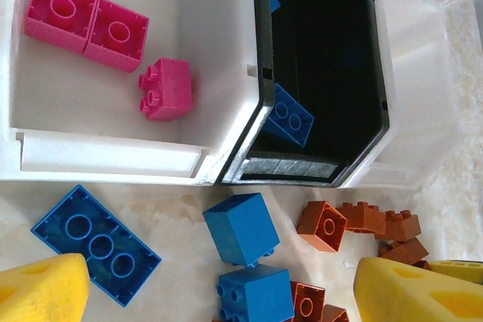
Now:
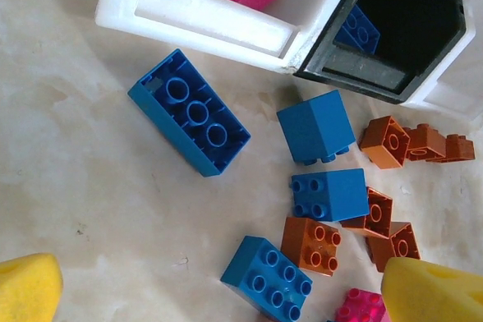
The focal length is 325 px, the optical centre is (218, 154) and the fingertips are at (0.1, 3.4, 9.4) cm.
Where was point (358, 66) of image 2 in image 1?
[281, 167]
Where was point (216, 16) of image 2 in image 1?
[114, 154]
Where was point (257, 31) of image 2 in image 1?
[162, 160]
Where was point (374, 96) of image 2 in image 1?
[307, 186]
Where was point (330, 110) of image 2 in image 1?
[251, 216]
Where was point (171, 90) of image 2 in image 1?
[70, 229]
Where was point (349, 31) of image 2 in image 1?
[278, 122]
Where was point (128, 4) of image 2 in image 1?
[12, 164]
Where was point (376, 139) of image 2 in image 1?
[309, 227]
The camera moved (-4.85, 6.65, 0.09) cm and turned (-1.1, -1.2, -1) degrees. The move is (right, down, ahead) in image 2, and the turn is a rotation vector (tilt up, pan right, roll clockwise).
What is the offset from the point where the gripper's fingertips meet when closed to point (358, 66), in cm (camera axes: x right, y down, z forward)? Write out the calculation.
Same point in image 1: (281, 167)
Lens distortion: small
Corrected for the turn = (281, 167) rotated by (1.1, 1.2, 1) degrees = (288, 162)
Disparity in y = 162 - 66 = 96 px
Pixels from centre = 162 - 154 = 8 px
Depth = (focal length * move down - pixels from centre * move ahead) / disparity = (325 * 6.65 - 8 * 0.09) / 96 = (2161.25 - 0.72) / 96 = 2160.53 / 96 = 22.5 cm
Right of the camera ~ 9.8 cm
Down from the camera ~ -6.2 cm
Offset = (right, down, depth) - fingertips = (9.8, -6.2, 22.5) - (0.1, 3.4, 9.4) = (9.7, -9.6, 13.1) cm
Is that point where the fingertips would close? no
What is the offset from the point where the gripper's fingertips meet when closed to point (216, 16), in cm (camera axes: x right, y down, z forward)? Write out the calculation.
Same point in image 1: (114, 154)
Lens distortion: small
Corrected for the turn = (114, 154) rotated by (1.1, 1.2, 1) degrees = (122, 146)
Disparity in y = 146 - 16 = 130 px
Pixels from centre = 146 - 154 = -8 px
Depth = (focal length * move down - pixels from centre * move ahead) / disparity = (325 * 6.65 - (-8) * 0.09) / 130 = (2161.25 - (-0.72)) / 130 = 2161.97 / 130 = 16.6 cm
Right of the camera = (x - centre x) * depth / focal length = (216 - 218) * 16.6 / 325 = -0.1 cm
Down from the camera = (y - centre y) * depth / focal length = (16 - 154) * 16.6 / 325 = -7.0 cm
Offset = (right, down, depth) - fingertips = (-0.1, -7.0, 16.6) - (0.1, 3.4, 9.4) = (-0.2, -10.4, 7.2) cm
Is that point where the fingertips would close? no
